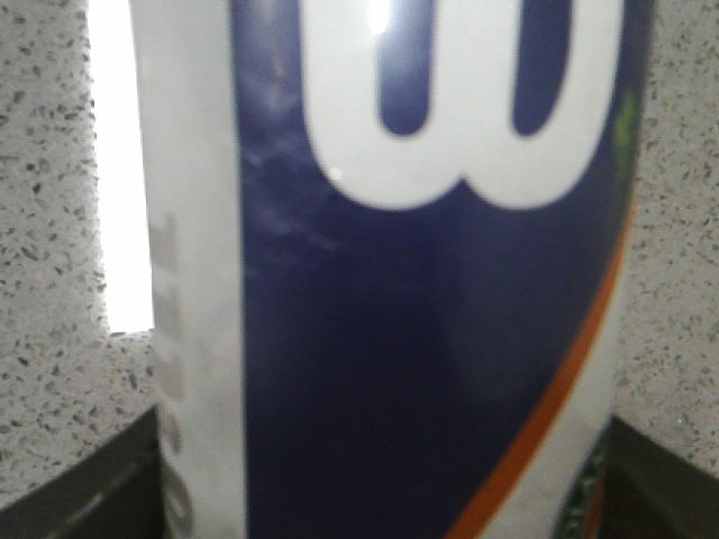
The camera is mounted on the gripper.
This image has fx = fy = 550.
* **closer to camera (pixel x=344, y=153 vs pixel x=96, y=364):** Pixel x=344, y=153.
* **depth at pixel x=540, y=408:** 0.064 m.
* **less depth (pixel x=565, y=323 vs pixel x=43, y=191):** Pixel x=565, y=323.
* **pixel x=712, y=221 observed depth:** 0.179 m.
* **pixel x=226, y=492 z-depth:** 0.063 m.
